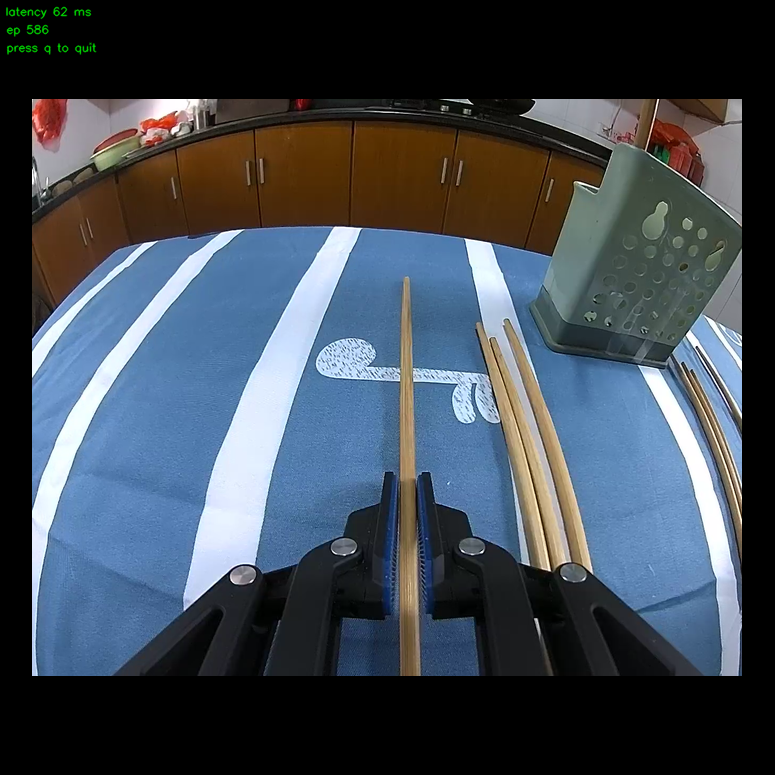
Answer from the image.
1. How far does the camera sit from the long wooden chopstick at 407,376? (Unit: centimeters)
16.6
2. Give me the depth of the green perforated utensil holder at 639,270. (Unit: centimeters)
14.3
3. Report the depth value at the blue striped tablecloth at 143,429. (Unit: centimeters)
13.7
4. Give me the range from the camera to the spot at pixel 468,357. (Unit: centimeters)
18.5
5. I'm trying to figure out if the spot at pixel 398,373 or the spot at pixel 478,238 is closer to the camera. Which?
spot at pixel 398,373
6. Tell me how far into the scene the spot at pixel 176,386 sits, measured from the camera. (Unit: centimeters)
15.7
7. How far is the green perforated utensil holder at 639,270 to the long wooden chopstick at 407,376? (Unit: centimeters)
15.6
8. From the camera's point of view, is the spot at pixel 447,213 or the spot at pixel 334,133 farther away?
spot at pixel 447,213
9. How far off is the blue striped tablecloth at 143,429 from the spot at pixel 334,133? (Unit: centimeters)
123.2
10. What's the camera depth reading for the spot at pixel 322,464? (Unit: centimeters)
13.4
